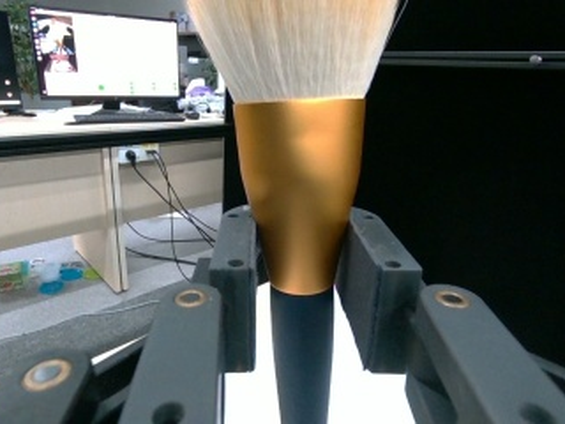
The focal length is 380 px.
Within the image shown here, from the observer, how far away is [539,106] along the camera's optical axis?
2.844ft

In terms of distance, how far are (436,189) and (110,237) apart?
1316mm

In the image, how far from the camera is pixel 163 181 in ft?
5.439

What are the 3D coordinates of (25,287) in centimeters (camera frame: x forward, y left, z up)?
(168.7, 117.2, -34.2)

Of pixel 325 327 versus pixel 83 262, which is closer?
pixel 325 327

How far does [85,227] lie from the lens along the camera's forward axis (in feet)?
5.064

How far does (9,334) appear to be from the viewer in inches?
55.12

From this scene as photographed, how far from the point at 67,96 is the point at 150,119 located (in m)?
0.490

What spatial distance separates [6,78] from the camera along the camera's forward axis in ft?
4.922

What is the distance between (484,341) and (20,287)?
2.058m

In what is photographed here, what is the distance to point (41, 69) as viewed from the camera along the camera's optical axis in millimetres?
1541

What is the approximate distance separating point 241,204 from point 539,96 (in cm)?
94.9

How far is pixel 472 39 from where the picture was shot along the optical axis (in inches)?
36.92

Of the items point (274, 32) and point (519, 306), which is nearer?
point (274, 32)

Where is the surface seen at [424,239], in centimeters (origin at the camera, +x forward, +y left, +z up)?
(109.5, -39.8, -7.7)

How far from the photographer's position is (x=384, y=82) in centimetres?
110.2

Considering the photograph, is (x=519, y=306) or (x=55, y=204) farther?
(x=55, y=204)
